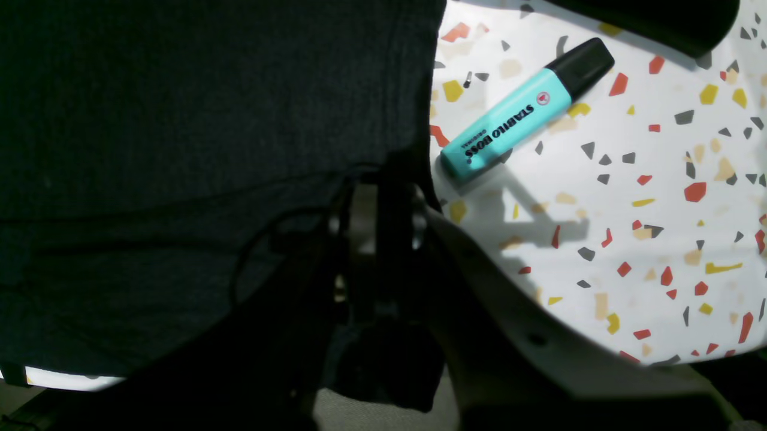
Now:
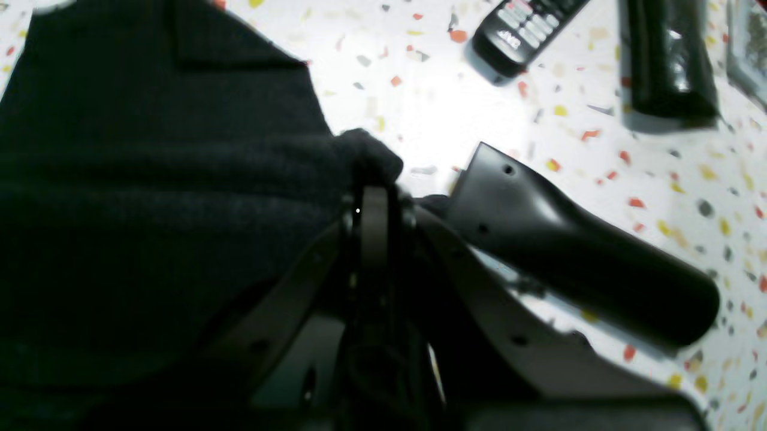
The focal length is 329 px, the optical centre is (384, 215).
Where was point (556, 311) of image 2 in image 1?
[566, 31]
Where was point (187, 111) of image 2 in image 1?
out of view
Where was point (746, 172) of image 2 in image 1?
out of view
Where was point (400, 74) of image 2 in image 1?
out of view
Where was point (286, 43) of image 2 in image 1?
out of view
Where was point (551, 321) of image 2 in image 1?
[559, 41]
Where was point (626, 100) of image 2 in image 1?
out of view
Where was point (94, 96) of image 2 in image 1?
out of view
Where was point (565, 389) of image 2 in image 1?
on the gripper
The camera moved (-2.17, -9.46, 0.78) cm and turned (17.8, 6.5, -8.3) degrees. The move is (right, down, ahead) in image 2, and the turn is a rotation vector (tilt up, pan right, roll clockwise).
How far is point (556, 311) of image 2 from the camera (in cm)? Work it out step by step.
Same point in image 1: (566, 31)
Lens distortion: small
With the camera's turn undone = (566, 31) rotated by (-17.8, -6.5, 8.3) degrees = (519, 175)
Shift in y = 175 - 311 = -136 px
Pixels from centre = 175 - 215 = -40 px
Depth = (focal length × move down - pixels from centre × move ahead) / shift = (329 × (-9.46) - (-40) × 0.78) / (-136) = (-3112.34 - (-31.2)) / (-136) = -3081.14 / (-136) = 22.7 cm
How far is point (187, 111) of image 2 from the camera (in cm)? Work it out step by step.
Same point in image 1: out of view, so can't triangulate
Depth by eye ≈ 18.7 cm
